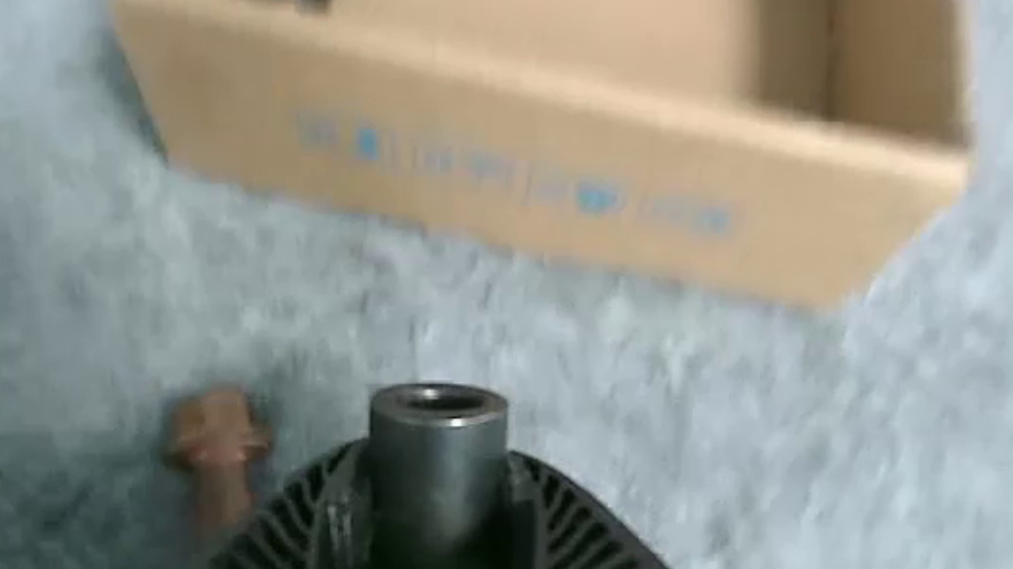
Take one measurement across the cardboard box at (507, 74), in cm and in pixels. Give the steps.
Physical size: about 15.3 cm
Endpoints: (136, 74), (959, 74)
Apparent size = 959 - 136 = 823 px
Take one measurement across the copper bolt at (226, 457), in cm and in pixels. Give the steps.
Physical size: about 1.5 cm
Endpoints: (191, 472), (270, 441)
Apparent size = sqrt((270 - 191)^2 + (472 - 441)^2) = 85 px
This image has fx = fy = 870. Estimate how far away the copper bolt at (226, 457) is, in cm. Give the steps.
Distance from the camera = focal length * physical size / apparent size = 870 * 1.5 / 85 = 15.4 cm
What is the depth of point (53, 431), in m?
0.163
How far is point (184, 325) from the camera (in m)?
0.175
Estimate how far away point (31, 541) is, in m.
0.154
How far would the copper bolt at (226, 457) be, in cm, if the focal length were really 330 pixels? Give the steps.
Distance from the camera = focal length * physical size / apparent size = 330 * 1.5 / 85 = 5.8 cm
